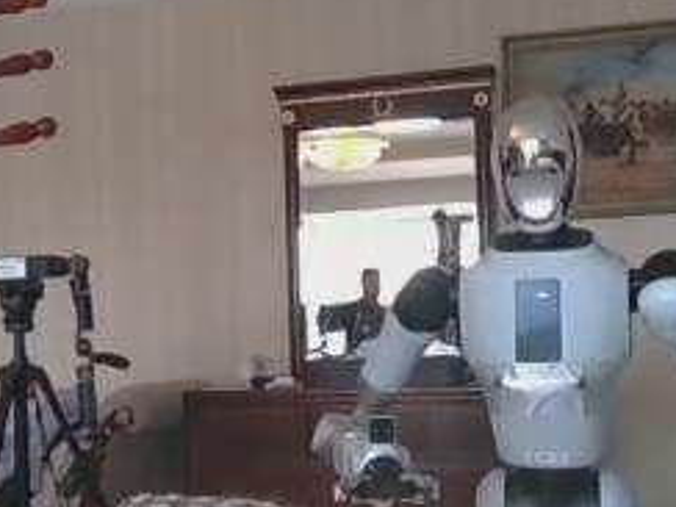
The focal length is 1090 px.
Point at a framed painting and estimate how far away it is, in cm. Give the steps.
Location: (663, 98)
Edge pixels: (631, 26), (641, 211)
Apparent size = √((641 - 631)² + (211 - 26)²) = 185 px
Physical size ≈ 58.8 cm
Distance = focal length × physical size / apparent size = 1090 × 58.8 / 185 = 346.4 cm
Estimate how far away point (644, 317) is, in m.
1.799
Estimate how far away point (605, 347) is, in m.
1.766
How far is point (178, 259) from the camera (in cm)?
390.6
